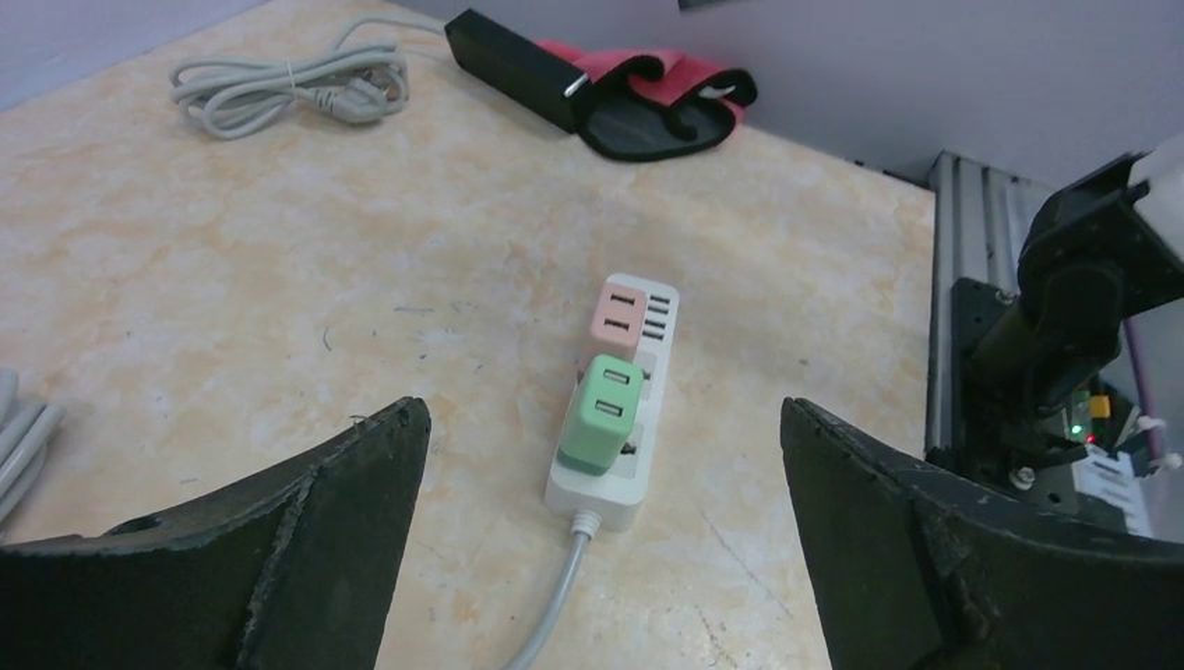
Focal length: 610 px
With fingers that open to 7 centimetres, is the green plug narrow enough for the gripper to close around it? Yes
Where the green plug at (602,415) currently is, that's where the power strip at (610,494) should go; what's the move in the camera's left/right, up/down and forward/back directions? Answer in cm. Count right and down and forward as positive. (-0.4, -4.3, -2.9)
